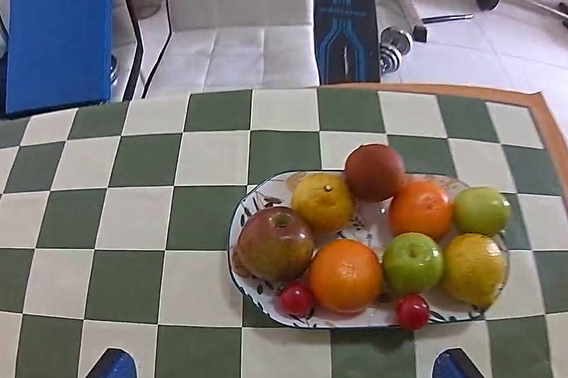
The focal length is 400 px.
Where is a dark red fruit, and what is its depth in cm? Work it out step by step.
Location: (374, 171)
Endpoints: (362, 144), (386, 200)
Apparent span = √((386 − 362)² + (200 − 144)²) = 61 px
Physical span ≈ 5.5 cm
Depth = focal length × physical span ÷ apparent span = 400 × 5.5 ÷ 61 = 36.1 cm
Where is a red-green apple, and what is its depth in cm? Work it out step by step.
Location: (276, 242)
Endpoints: (264, 281), (289, 208)
Apparent span = √((289 − 264)² + (281 − 208)²) = 77 px
Physical span ≈ 6.5 cm
Depth = focal length × physical span ÷ apparent span = 400 × 6.5 ÷ 77 = 33.8 cm
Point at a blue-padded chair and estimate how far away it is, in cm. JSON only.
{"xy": [59, 28], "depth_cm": 74.5}
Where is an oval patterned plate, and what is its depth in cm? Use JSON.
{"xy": [253, 294], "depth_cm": 33.9}
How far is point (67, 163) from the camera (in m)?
0.43
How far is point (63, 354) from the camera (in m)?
0.33
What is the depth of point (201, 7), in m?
0.92
